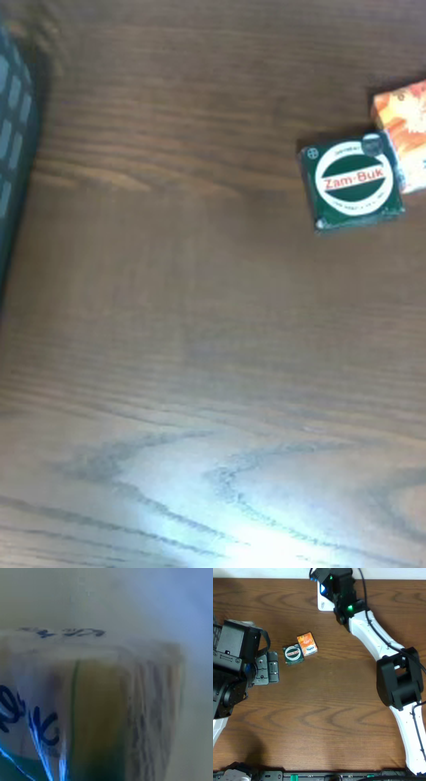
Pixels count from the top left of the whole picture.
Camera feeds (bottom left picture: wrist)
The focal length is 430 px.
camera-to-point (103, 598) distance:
178 mm
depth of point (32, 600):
191 mm
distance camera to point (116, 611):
179 mm
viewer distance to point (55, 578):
180 mm
